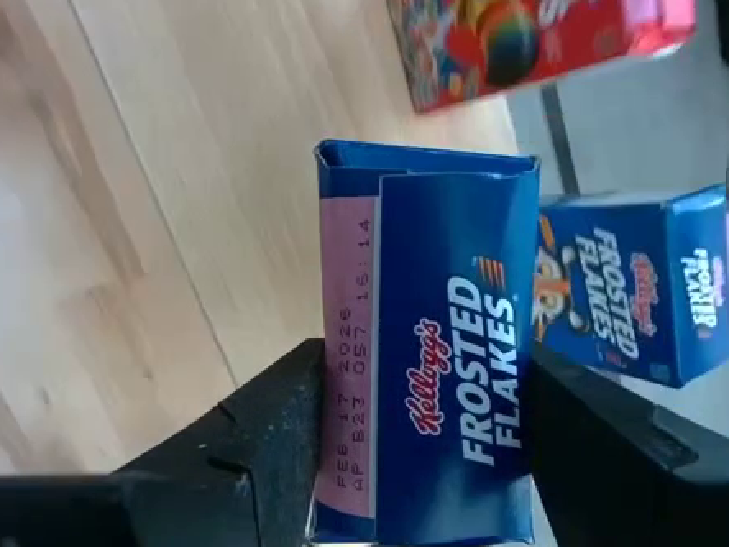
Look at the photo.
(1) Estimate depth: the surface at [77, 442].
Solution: 34.2 cm
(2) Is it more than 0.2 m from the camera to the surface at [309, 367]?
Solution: no
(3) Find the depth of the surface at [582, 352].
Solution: 23.7 cm
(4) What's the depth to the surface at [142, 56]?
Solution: 21.1 cm
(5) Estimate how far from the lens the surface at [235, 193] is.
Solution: 23.3 cm
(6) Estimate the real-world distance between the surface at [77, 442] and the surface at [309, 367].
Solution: 31.9 cm
